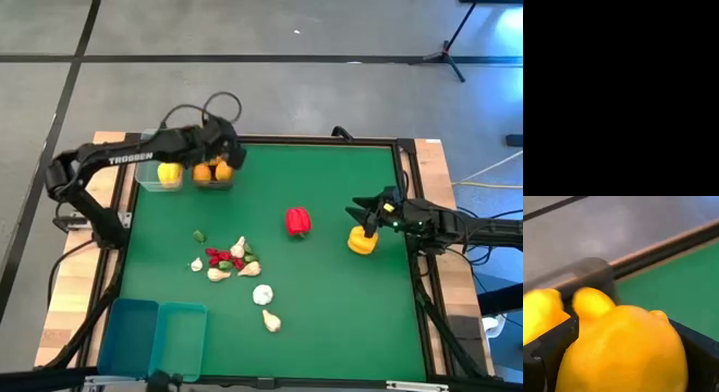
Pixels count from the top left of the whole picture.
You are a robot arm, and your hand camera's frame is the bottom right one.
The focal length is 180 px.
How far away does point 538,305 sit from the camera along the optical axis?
0.147 m

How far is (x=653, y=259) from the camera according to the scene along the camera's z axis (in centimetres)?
30.6

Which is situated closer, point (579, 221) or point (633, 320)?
point (633, 320)

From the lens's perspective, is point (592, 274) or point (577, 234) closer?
point (592, 274)

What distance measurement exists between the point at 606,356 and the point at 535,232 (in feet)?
5.079

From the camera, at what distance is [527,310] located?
146mm

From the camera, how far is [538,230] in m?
1.363

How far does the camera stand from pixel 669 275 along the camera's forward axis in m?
0.307

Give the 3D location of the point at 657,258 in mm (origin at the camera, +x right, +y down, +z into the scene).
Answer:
(60, -59, 308)

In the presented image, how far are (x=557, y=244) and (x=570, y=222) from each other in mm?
230

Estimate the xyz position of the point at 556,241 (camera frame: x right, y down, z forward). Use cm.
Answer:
(-50.2, -40.9, 132.1)

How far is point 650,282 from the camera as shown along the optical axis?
11.82 inches

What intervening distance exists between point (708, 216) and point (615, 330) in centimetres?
165.8

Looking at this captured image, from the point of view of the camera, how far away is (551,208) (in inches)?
57.66

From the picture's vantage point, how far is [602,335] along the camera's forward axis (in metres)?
0.072

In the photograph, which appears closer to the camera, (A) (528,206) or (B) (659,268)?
(B) (659,268)

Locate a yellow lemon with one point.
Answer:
(621,351)

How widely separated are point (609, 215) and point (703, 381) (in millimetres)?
1524
